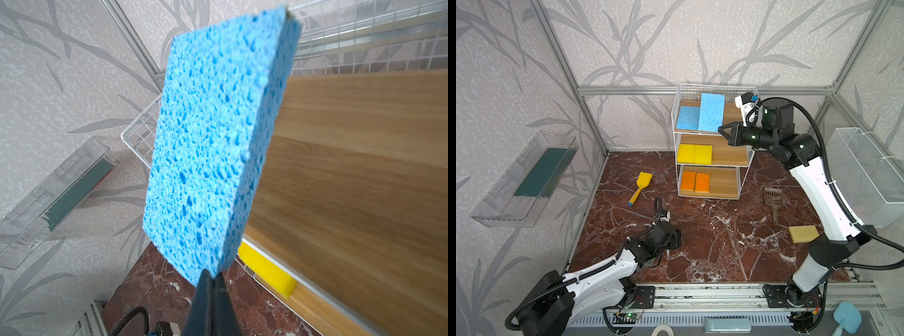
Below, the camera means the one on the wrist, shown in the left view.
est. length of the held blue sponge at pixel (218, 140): 11.6 cm
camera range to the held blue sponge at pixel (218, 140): 8.4 cm
